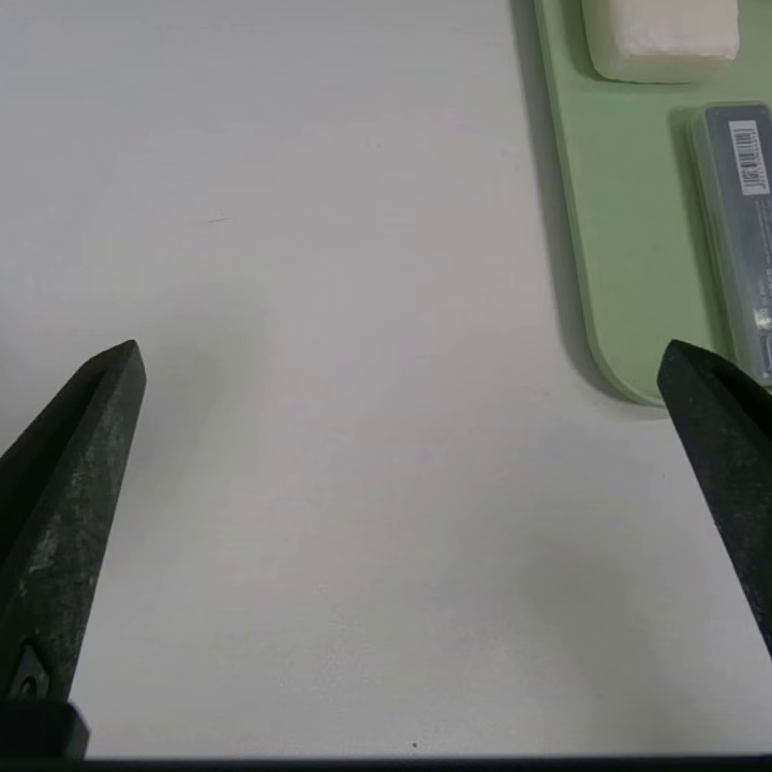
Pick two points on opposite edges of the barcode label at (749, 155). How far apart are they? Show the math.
Real size ≈ 3.4 cm
Edges: (742, 121), (757, 194)
Size in pixels = √((757 - 742)² + (194 - 121)²) = 75 px
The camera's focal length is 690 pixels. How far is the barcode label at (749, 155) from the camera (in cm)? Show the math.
Depth = focal length × real size / size in pixels = 690 × 3.4 / 75 = 31.3 cm
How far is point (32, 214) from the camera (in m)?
0.27
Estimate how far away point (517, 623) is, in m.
0.27
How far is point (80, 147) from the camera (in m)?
0.28
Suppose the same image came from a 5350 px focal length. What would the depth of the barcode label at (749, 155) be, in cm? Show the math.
Depth = focal length × real size / size in pixels = 5350 × 3.4 / 75 = 242.5 cm
